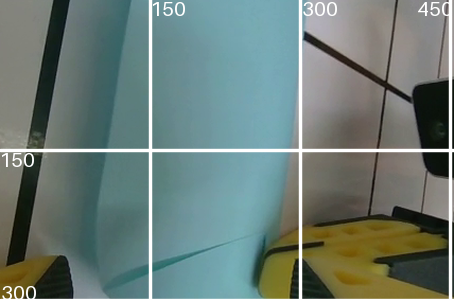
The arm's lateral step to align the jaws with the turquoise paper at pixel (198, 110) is 0.2 inches to the right.
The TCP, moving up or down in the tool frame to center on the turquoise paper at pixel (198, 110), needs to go 0.8 inches up.
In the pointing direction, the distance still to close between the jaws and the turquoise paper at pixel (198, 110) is 1.8 inches.
